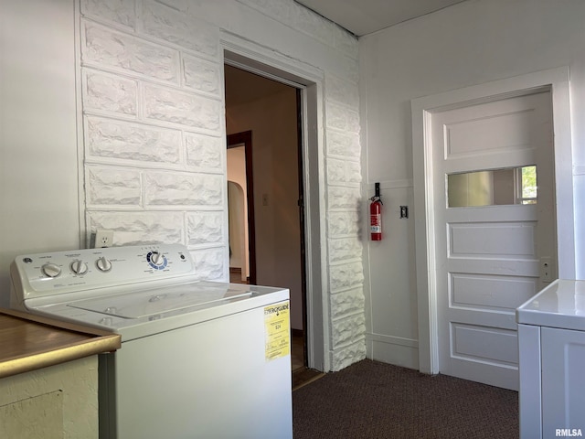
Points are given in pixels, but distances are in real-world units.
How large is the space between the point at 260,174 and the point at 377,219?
149 cm

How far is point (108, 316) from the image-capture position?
1124 millimetres

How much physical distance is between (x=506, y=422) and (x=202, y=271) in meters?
1.71

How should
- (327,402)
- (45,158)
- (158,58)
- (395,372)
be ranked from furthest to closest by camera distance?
(395,372) > (327,402) > (158,58) > (45,158)

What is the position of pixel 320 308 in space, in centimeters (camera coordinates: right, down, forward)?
(18, 59, 286)

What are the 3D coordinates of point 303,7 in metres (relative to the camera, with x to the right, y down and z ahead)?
(0.07, -1.33, 2.71)

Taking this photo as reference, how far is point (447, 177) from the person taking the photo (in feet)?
9.37

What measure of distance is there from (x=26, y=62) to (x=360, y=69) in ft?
7.50

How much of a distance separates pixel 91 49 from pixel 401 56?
2075 millimetres

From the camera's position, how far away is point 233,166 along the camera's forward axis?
24.0 feet

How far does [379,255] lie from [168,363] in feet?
7.29

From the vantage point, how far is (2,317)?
119 centimetres

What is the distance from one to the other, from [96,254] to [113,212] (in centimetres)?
29

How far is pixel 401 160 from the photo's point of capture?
2.99 meters

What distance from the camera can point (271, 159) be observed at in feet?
13.3

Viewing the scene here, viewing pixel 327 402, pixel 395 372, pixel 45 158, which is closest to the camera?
pixel 45 158

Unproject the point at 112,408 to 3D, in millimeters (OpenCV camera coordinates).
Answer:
(-422, 444, 1012)

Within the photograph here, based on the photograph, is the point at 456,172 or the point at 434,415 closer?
the point at 434,415

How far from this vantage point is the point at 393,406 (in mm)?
2389

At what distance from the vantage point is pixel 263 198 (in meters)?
4.11

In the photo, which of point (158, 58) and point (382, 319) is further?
point (382, 319)

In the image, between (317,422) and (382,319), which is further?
(382,319)

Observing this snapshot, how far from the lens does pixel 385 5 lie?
2.74 m
